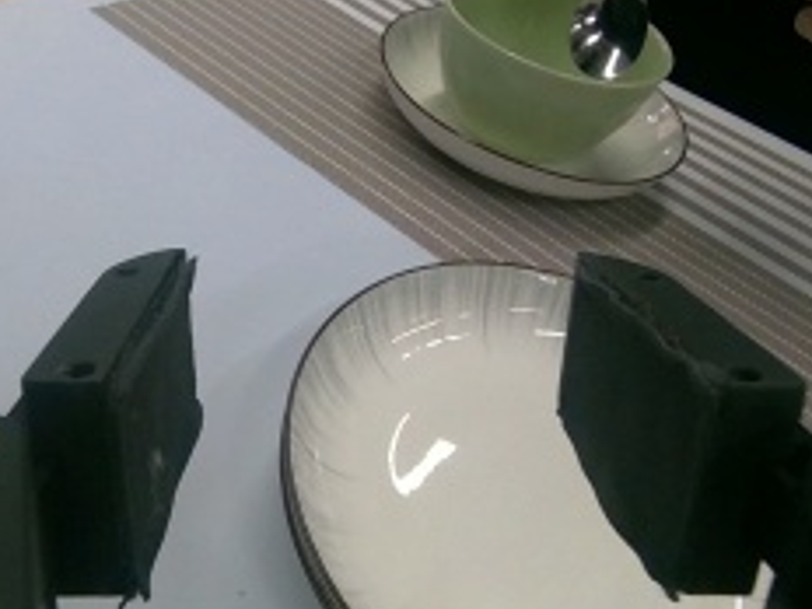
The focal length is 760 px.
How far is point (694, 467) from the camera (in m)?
0.077
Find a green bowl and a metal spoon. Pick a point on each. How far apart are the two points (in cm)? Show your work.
Green bowl: at (537, 106), depth ≈ 36.6 cm
Metal spoon: at (607, 29), depth ≈ 35.3 cm
Difference in the image plane ≈ 4.4 cm
Depth difference = 36.6 − 35.3 = 1.3 cm
Straight-line distance = √(difference in the image plane² + depth difference²) = √(4.4² + 1.3²) = 4.6 cm
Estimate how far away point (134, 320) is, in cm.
8.8
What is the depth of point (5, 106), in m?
0.364
